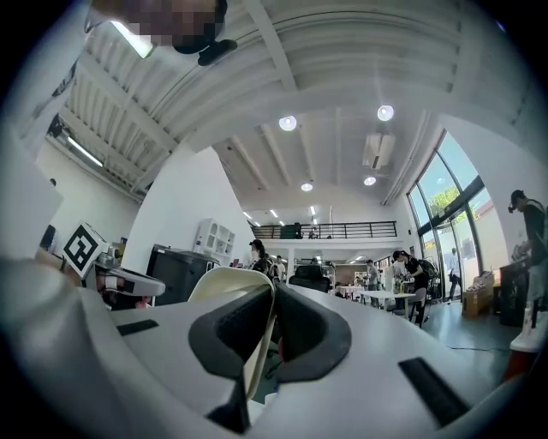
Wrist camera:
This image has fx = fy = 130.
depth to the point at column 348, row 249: 5.32 m
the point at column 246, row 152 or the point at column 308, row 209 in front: the point at column 246, row 152
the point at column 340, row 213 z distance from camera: 6.11 m
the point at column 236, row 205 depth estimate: 3.70 m
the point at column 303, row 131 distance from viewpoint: 4.22 m
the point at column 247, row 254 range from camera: 4.10 m
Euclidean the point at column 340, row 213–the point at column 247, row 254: 4.86 m
